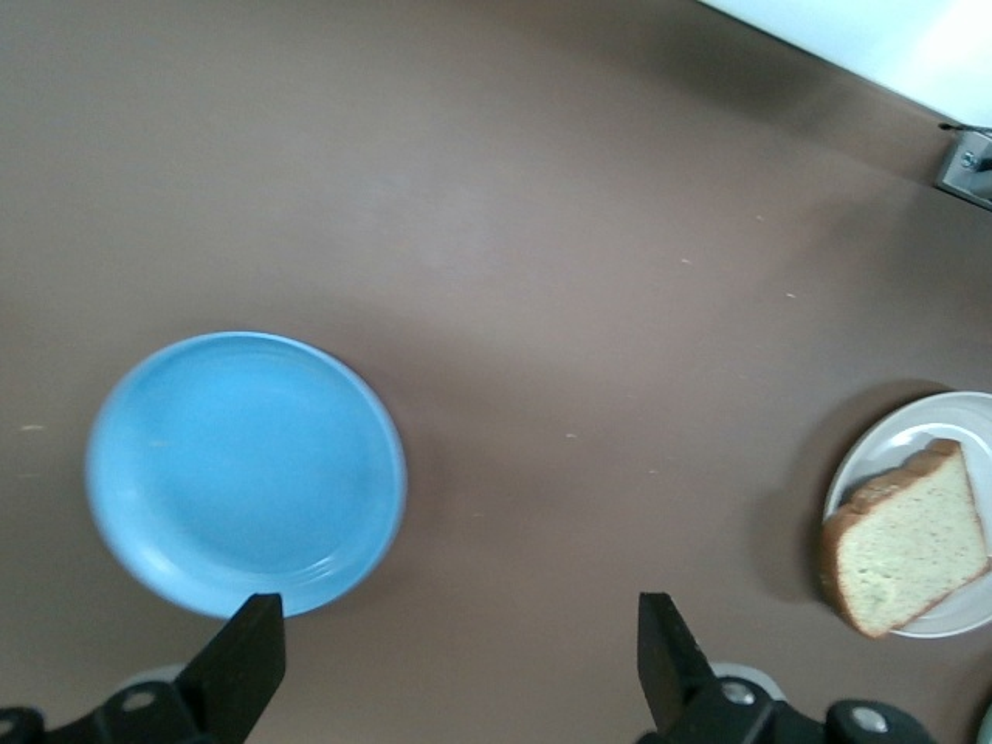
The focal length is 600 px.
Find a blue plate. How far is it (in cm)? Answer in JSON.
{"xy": [245, 473], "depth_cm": 41.4}
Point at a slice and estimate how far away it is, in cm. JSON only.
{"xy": [904, 543], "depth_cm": 44.8}
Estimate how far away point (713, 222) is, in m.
0.425
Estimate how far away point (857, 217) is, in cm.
43.6
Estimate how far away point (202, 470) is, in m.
0.410
